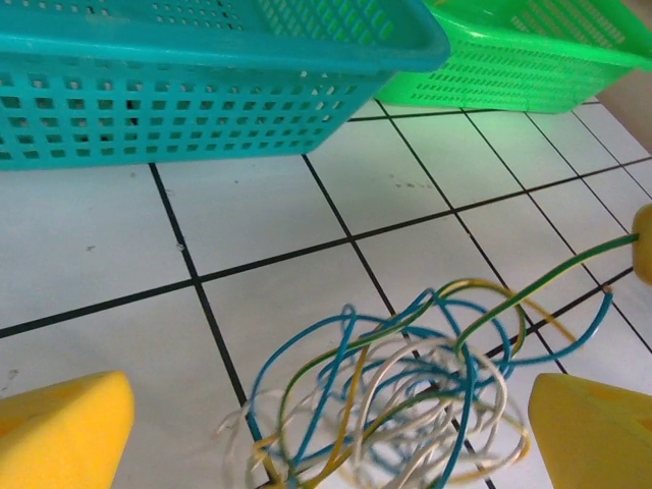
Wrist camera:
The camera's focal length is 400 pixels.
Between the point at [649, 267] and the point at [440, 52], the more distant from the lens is the point at [440, 52].
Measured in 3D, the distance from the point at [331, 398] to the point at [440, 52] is 0.180 meters.
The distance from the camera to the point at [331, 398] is 0.197 meters.
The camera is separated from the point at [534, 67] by 0.341 meters.
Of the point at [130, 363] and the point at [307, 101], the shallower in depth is the point at [130, 363].
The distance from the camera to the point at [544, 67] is 0.346 meters.
